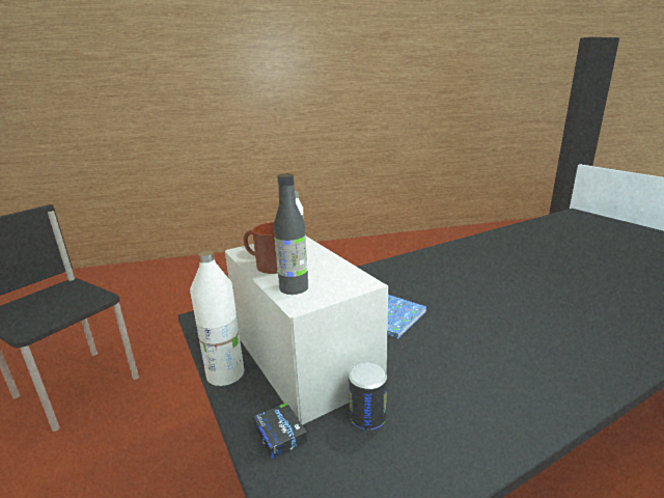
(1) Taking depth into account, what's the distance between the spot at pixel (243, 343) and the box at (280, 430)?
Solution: 13.7 inches
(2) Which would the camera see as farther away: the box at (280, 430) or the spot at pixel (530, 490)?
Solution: the spot at pixel (530, 490)
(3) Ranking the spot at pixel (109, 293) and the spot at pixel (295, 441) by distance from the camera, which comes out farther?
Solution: the spot at pixel (109, 293)
